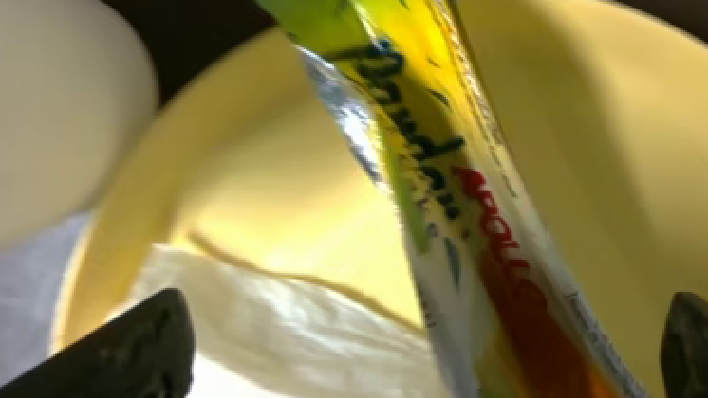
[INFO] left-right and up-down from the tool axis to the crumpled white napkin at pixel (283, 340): 3.3 cm to the left and 4.1 cm down
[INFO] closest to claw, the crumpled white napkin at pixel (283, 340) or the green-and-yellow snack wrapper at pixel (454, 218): the green-and-yellow snack wrapper
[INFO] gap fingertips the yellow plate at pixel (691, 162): 8.3 cm
